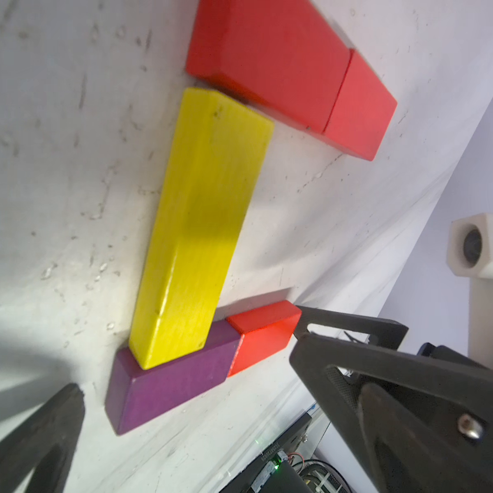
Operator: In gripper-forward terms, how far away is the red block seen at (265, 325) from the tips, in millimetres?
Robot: I'd say 55 millimetres.
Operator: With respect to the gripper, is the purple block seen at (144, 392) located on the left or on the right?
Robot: I'd say left.
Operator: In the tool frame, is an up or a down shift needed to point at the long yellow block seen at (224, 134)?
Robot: In the end effector's frame, pointing straight at the long yellow block seen at (224, 134) requires the gripper to move up.
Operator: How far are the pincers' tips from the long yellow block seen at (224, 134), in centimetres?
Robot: 8.1 centimetres.
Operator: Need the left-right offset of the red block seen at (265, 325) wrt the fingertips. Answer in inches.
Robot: Roughly 0.9 inches right for the red block seen at (265, 325).
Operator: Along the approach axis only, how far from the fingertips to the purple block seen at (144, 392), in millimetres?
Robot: 9 millimetres or so.
